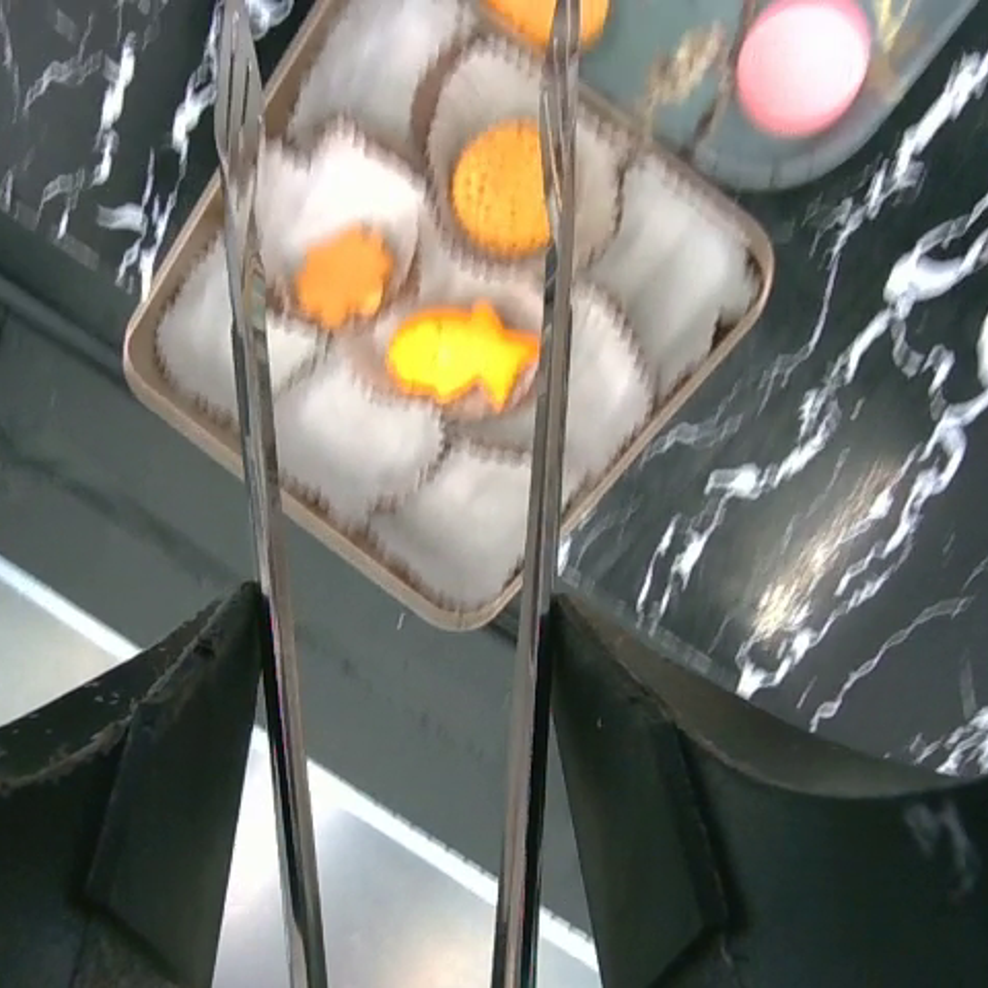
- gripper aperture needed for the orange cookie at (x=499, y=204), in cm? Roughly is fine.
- approx. 4 centimetres
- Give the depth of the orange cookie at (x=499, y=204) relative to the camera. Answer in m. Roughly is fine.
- approx. 0.31 metres
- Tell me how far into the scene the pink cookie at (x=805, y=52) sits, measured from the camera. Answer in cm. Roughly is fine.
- approx. 29 centimetres
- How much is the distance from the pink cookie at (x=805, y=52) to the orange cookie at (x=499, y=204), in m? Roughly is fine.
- approx. 0.12 metres
